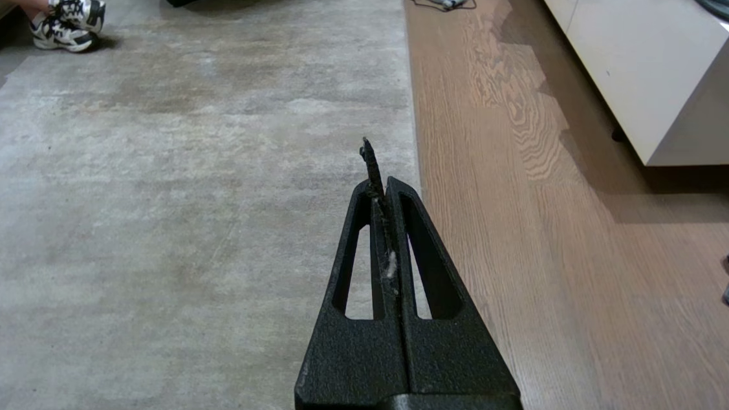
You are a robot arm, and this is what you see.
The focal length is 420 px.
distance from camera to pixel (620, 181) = 41 in.
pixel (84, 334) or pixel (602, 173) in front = Pixel (84, 334).
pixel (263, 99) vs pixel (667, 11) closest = Pixel (667, 11).
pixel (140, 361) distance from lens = 30 in.
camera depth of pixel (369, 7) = 67 in.
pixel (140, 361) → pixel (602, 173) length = 44 in.
